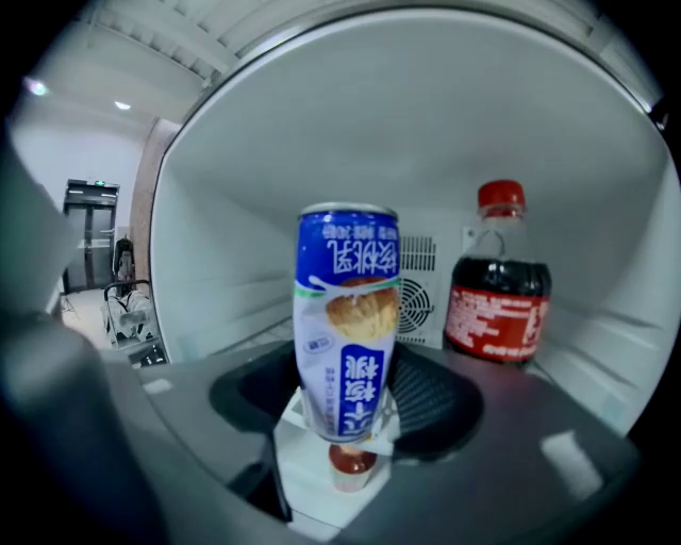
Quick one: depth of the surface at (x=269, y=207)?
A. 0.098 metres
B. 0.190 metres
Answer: B
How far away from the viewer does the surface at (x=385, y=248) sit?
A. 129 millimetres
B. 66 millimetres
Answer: B
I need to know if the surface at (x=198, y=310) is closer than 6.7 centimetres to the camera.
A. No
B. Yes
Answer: A
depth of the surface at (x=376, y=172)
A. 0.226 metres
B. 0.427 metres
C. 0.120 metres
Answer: C
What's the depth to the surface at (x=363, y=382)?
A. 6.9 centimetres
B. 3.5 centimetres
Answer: A
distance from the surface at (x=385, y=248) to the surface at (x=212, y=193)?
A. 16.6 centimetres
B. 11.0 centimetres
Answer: A
